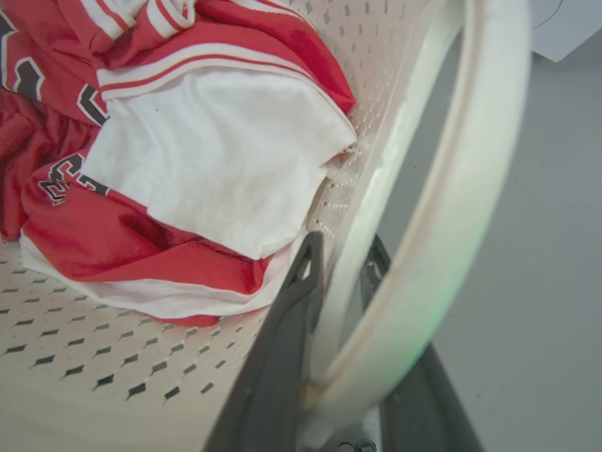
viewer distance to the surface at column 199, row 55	196 millimeters
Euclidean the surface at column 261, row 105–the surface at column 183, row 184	68 millimeters
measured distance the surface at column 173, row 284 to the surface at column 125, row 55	150 millimeters
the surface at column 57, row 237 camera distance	207 millimeters
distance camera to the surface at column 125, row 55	208 millimeters
